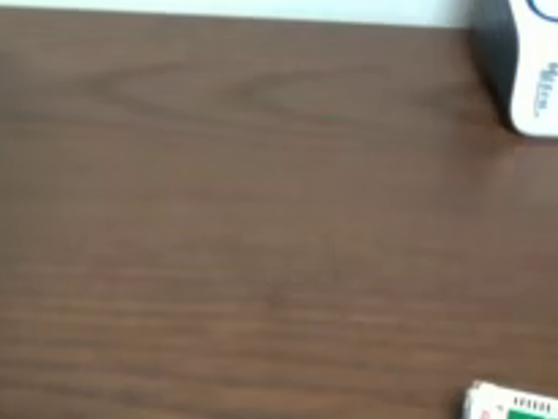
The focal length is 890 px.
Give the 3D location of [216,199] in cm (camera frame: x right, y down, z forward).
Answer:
(-3.0, -0.4, 45.1)

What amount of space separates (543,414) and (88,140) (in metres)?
0.284

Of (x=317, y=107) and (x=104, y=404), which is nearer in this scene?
(x=104, y=404)

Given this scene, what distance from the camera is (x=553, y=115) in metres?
0.509

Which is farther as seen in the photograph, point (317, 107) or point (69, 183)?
point (317, 107)

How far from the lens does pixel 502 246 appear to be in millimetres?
436

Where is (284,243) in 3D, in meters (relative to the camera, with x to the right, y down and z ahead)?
(0.003, 0.017, 0.426)

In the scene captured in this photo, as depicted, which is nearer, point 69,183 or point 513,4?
point 69,183

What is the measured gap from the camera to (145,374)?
0.355 metres

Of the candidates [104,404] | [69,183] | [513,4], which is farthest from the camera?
[513,4]

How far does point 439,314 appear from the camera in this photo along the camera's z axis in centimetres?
39.3

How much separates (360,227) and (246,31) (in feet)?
0.703

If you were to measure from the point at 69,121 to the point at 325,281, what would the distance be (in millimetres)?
183

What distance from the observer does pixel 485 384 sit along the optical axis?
0.330m

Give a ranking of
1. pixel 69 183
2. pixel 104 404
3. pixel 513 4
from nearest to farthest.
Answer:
1. pixel 104 404
2. pixel 69 183
3. pixel 513 4

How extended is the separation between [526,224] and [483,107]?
4.59 inches

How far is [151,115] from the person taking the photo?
1.676 ft

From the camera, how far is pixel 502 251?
1.419ft

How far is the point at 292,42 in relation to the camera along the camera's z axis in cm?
59.4

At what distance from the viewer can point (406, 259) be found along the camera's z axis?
1.385ft

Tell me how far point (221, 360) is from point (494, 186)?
19.5 cm

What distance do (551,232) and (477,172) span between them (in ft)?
0.194

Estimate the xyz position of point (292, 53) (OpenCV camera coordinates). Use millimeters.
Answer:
(10, -100, 583)
